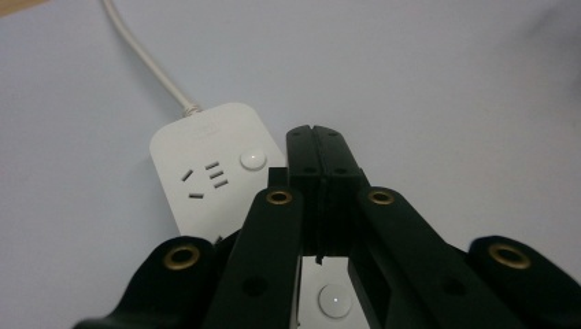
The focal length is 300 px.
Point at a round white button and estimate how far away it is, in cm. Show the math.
Location: (333, 295)
Edges: (319, 300), (351, 300)
Size in the image = 351 - 319 = 32 px
Physical size ≈ 1.5 cm
Depth = focal length × physical size / size in the image = 300 × 1.5 / 32 = 14.1 cm
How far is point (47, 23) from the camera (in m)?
0.281
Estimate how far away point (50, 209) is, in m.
0.183
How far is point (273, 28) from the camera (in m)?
0.291
